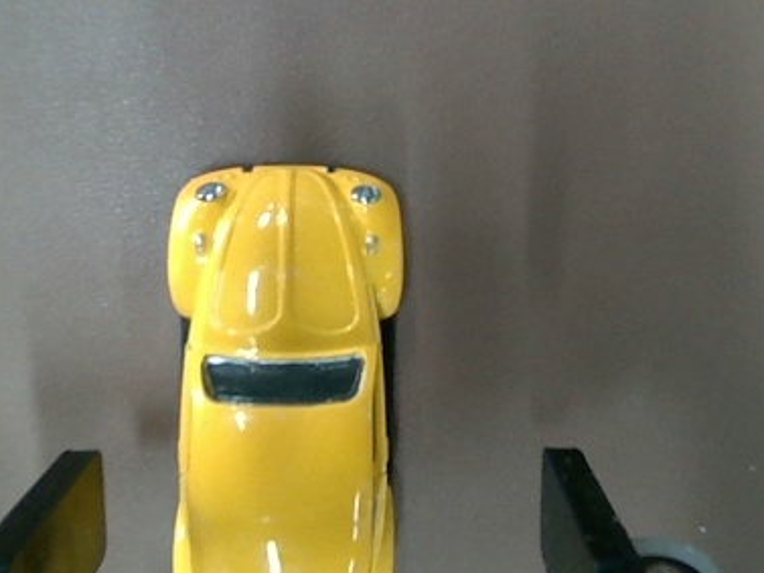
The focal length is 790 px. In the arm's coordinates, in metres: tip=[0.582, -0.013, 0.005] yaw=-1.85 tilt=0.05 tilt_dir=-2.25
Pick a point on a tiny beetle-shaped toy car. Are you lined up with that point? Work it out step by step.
Tiny beetle-shaped toy car: pixel (284, 416)
Spot straight below the gripper: (323, 467)
Gap right in the picture ≈ -0.006 m
Gap up in the picture ≈ 0.019 m
Picture right, in the arm's axes = (cos(yaw), sin(yaw)) = (cos(-1.85), sin(-1.85)) = (-0.276, -0.961)
Picture up, in the arm's axes = (-sin(yaw), cos(yaw)) = (0.961, -0.276)
Move = gap right * picture right + gap up * picture up = -0.006 * (-0.276, -0.961) + 0.019 * (0.961, -0.276) = (0.020, 0.001) m
Goal = tip + move = (0.582, -0.013) + (0.020, 0.001) = (0.602, -0.012) m
Length of the move = sqrt(0.020^2 + 0.001^2) = 0.02002 m
Lined up (within 0.02 m)? 0.02002 >= 0.02, so no
